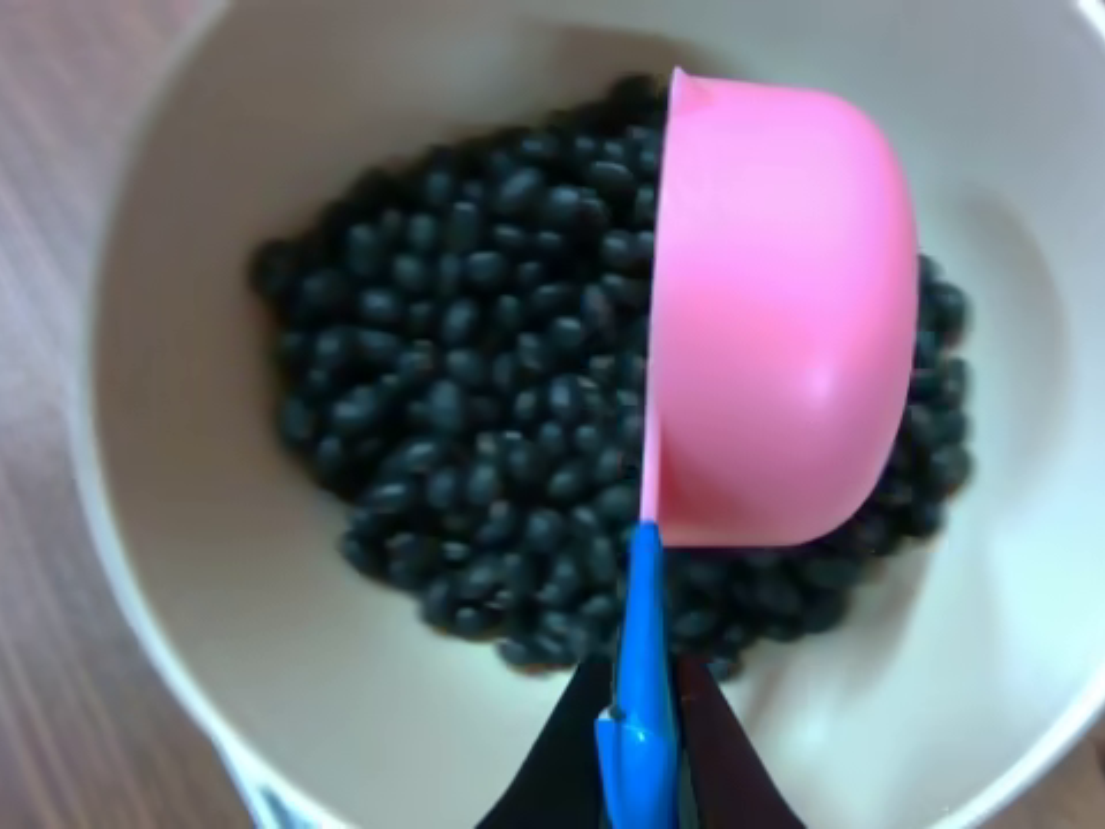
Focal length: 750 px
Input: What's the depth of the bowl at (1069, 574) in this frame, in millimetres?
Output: 116 millimetres
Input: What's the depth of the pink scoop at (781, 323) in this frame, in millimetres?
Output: 101 millimetres
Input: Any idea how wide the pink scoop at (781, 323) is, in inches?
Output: 1.5 inches
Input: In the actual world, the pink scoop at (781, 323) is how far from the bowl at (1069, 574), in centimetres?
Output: 6.2 centimetres
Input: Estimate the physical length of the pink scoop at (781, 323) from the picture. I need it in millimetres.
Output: 70 millimetres
